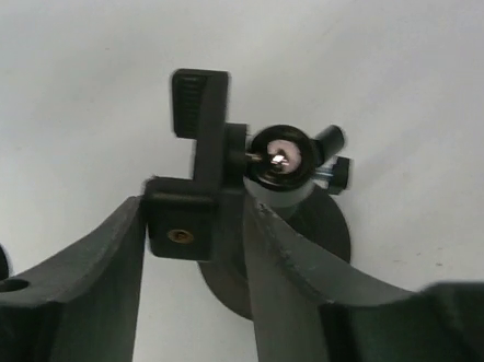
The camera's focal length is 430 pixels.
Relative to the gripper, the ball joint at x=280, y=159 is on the right.
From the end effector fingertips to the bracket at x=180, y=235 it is 1.1 cm.
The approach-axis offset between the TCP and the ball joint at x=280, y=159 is 2.1 cm.
